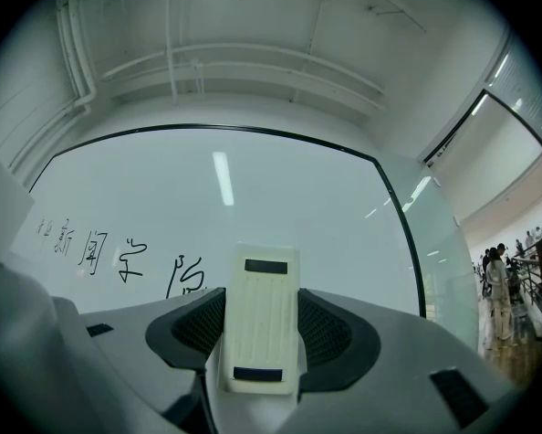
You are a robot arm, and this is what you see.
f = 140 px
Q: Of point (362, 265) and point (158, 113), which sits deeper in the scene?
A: Point (158, 113)
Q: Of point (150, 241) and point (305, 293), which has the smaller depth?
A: Point (305, 293)
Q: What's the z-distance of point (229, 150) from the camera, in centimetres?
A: Around 20.2 cm
